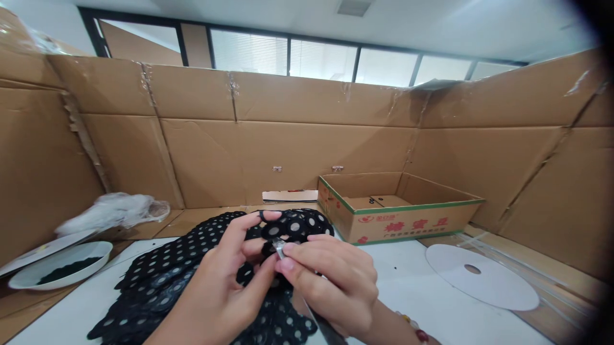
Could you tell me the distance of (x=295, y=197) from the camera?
748 millimetres

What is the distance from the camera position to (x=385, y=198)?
71.8 centimetres

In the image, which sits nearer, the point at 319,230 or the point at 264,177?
the point at 319,230

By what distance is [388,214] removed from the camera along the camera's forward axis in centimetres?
40.2

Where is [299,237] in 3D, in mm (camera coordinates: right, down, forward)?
(-1, 94, 161)

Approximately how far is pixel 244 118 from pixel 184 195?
0.452 meters

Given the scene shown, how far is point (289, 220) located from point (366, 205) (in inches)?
23.43

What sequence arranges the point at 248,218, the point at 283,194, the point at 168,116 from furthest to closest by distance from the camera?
the point at 283,194, the point at 168,116, the point at 248,218

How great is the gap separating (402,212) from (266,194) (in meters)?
0.649

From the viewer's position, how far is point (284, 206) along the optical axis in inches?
24.37

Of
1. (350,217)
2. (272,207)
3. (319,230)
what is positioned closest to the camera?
(319,230)

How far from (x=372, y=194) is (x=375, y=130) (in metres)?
0.387

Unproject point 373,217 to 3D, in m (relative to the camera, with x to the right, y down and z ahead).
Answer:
(0.188, 0.161, 0.396)

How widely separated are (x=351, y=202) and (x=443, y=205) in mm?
314

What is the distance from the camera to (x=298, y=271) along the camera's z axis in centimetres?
11.3

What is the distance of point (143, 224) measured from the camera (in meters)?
0.502

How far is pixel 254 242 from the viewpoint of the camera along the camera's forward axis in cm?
14.5

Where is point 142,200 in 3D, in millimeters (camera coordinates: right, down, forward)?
(-534, 135, 520)

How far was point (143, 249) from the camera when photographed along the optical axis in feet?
1.336

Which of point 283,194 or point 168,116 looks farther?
point 283,194

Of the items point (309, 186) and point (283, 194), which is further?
point (283, 194)

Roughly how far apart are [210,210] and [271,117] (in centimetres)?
52.2

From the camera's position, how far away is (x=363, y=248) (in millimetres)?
441
